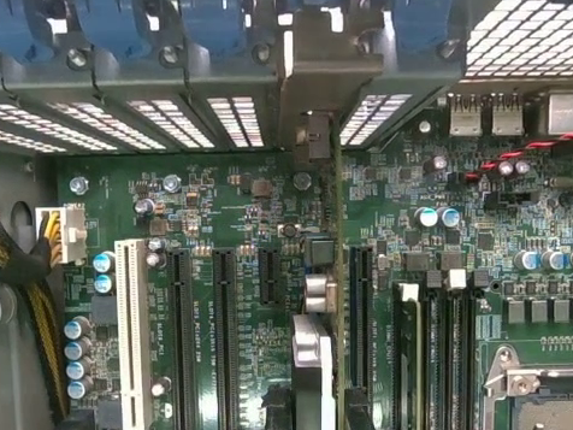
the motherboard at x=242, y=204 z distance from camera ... 8.5in
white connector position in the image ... x=126, y=324
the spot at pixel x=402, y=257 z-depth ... 8.5in
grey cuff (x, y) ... Not visible
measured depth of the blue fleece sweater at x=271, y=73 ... Not in view
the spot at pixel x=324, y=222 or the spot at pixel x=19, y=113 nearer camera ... The spot at pixel x=19, y=113
